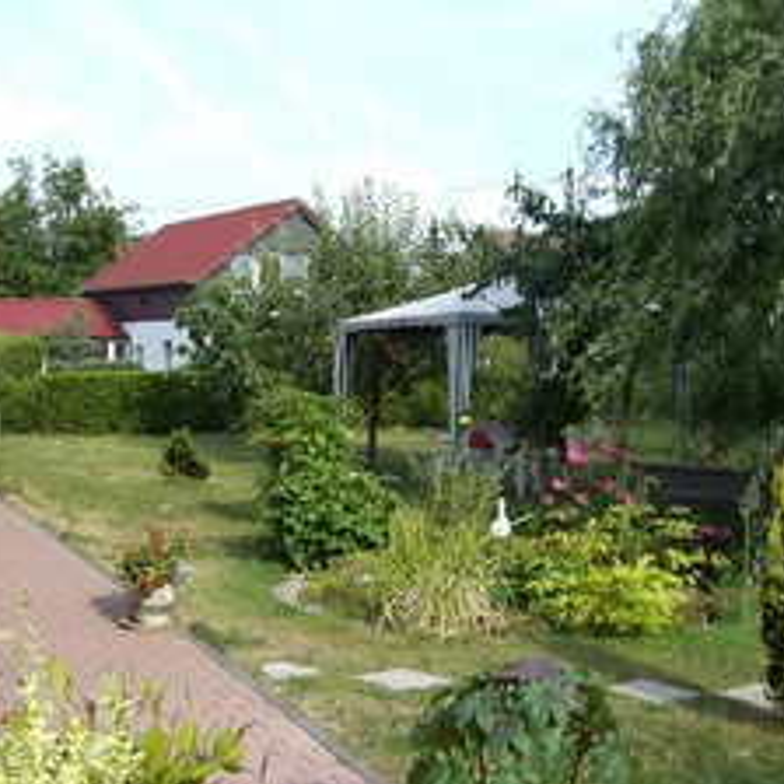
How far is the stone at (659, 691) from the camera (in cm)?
758.4
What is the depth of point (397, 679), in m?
6.62
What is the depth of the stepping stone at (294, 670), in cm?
782.4
